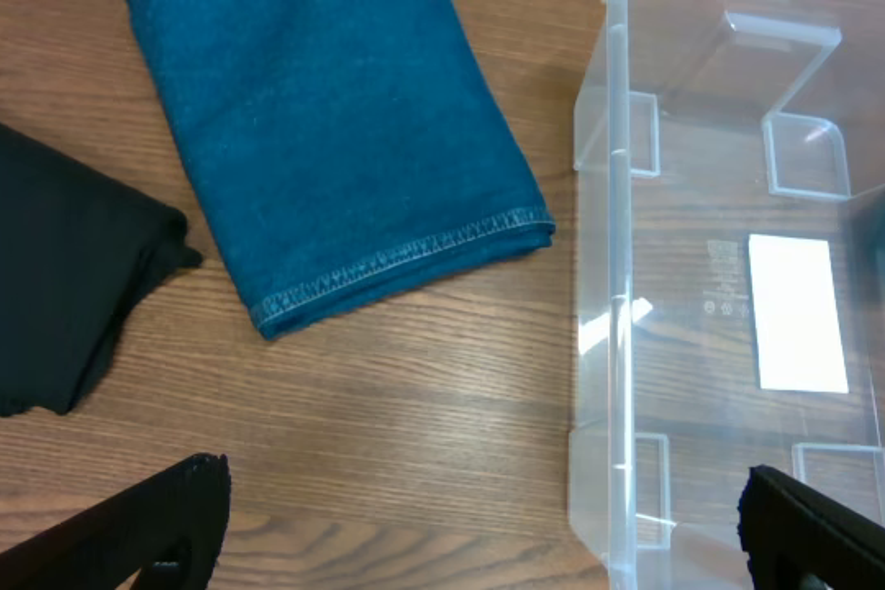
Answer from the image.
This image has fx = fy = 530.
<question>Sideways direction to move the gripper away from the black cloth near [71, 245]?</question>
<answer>Right</answer>
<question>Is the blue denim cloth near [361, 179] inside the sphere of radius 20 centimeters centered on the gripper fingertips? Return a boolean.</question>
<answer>False</answer>
